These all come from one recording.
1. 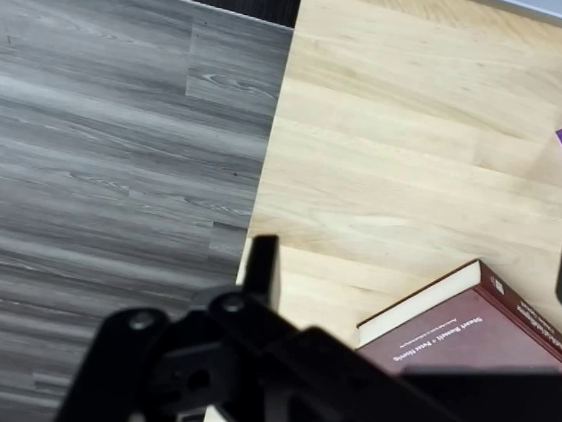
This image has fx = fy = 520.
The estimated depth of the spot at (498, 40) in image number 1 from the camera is seventeen inches.
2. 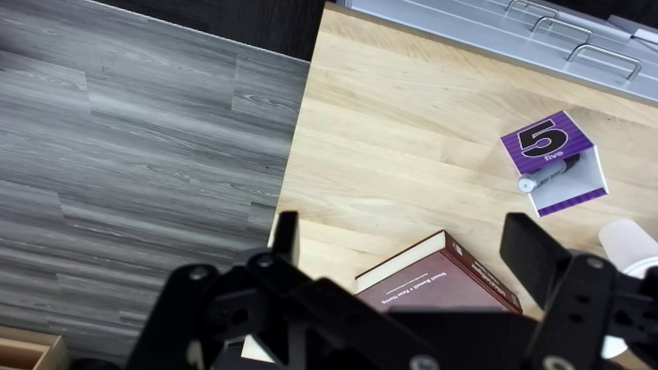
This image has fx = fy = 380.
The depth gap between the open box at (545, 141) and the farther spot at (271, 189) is forty-nine inches.
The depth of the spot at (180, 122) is fifty-nine inches.
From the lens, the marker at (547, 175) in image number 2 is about seventeen inches away.
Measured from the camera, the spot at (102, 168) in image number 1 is sixty-six inches away.
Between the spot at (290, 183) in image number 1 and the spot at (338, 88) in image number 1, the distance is five inches.
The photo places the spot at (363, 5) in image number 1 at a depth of seventeen inches.
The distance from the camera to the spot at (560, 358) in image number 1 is twenty-four inches.
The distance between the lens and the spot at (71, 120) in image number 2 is sixty inches.
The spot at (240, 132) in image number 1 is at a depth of sixty inches.
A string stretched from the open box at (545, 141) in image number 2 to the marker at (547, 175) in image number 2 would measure two inches.
